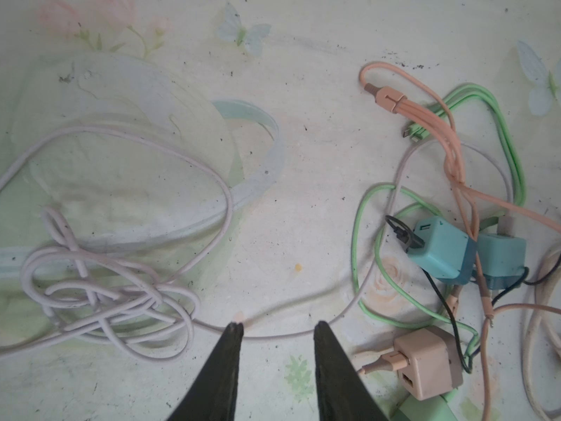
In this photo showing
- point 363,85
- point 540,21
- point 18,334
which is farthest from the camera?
point 540,21

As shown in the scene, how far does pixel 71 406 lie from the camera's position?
0.160 meters

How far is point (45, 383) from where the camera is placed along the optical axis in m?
0.157

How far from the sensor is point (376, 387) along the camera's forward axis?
8.60 inches

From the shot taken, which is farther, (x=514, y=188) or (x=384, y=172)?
(x=514, y=188)

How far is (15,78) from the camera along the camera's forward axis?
0.506 ft

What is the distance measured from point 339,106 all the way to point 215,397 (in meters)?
0.213

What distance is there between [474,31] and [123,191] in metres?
0.379

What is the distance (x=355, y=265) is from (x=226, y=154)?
0.464 feet

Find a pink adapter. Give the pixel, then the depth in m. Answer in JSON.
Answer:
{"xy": [427, 360], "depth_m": 0.201}

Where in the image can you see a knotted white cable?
[106,298]

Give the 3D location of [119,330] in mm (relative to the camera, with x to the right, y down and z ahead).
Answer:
(-113, 78, 168)

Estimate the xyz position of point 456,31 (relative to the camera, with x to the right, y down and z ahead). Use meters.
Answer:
(0.189, -0.180, 0.249)

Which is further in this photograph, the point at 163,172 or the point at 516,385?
the point at 516,385

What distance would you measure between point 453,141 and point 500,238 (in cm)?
9.4

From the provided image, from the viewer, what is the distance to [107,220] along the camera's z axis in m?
0.167

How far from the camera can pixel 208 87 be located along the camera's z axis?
0.185 meters

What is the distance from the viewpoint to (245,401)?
0.188m

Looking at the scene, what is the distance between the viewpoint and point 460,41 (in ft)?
0.821
